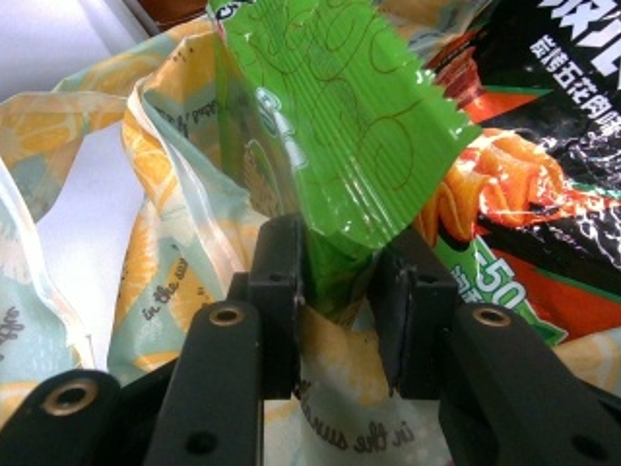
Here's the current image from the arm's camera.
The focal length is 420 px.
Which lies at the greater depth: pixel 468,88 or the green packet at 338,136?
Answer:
Pixel 468,88
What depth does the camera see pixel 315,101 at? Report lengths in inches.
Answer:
About 3.5 inches
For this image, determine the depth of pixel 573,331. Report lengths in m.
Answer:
About 0.131 metres
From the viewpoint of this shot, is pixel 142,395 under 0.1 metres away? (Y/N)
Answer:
Y
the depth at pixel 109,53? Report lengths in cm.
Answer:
About 35.0 centimetres
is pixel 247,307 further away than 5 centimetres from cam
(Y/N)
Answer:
Y
